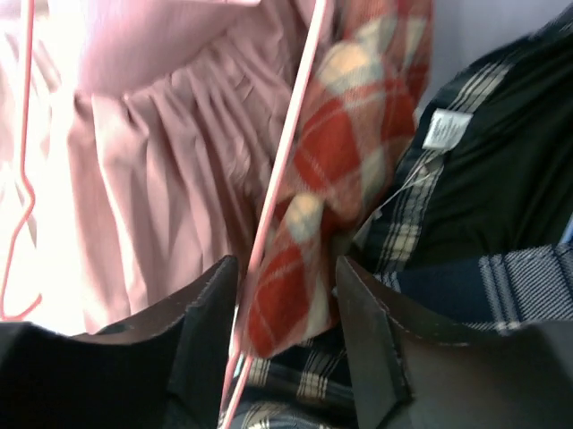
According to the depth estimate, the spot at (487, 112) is 28 cm from the camera.
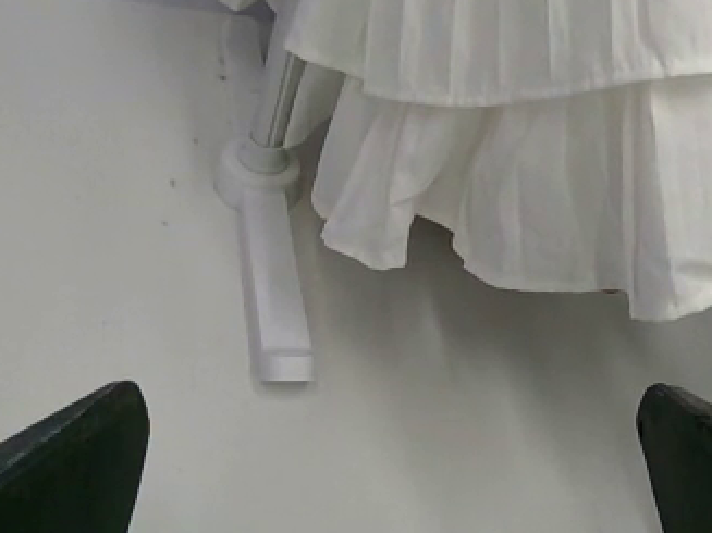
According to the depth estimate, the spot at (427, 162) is 40 cm from the camera.
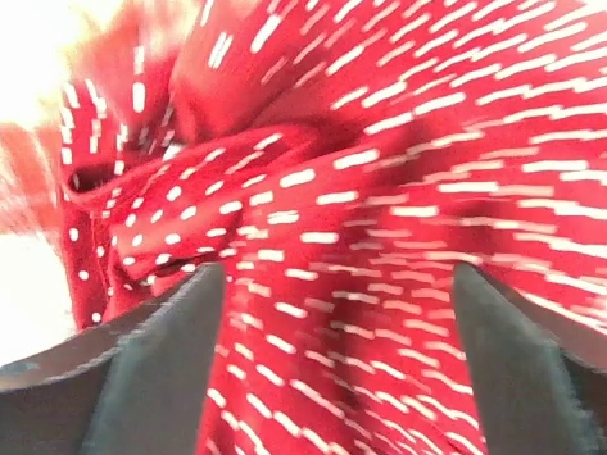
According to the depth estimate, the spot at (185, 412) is 12 cm from the camera.
